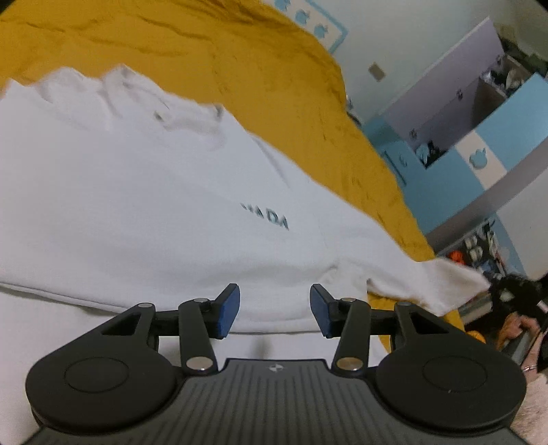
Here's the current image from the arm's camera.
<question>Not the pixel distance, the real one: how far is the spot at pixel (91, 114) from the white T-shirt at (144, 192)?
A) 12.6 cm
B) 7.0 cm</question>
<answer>A</answer>
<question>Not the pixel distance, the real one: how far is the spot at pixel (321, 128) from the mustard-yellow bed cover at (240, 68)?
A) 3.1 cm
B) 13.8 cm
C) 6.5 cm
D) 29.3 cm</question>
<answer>D</answer>
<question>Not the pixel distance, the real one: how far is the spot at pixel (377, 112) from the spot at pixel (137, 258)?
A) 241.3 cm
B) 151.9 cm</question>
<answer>A</answer>
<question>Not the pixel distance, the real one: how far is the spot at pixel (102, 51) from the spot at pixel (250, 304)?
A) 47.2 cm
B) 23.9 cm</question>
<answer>A</answer>
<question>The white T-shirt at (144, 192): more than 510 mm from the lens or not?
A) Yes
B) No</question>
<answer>B</answer>
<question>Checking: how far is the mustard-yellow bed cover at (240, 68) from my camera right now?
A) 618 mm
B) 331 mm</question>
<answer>A</answer>
